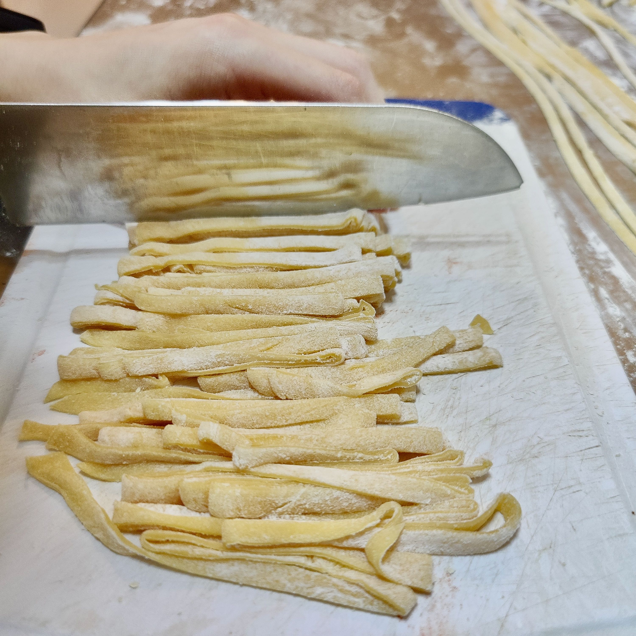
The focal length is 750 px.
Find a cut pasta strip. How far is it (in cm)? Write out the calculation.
Position in the image: (224, 564)
Endpoints: (27, 465), (405, 612)
Size in pixels = √((405 - 27)² + (612 - 465)²) = 406 px
Physical size ≈ 12.0 cm
Distance from the camera = focal length · physical size / size in pixels = 750 · 12.0 / 406 = 22.2 cm
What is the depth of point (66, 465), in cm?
24.0
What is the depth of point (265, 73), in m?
0.304
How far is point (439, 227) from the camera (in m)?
0.318
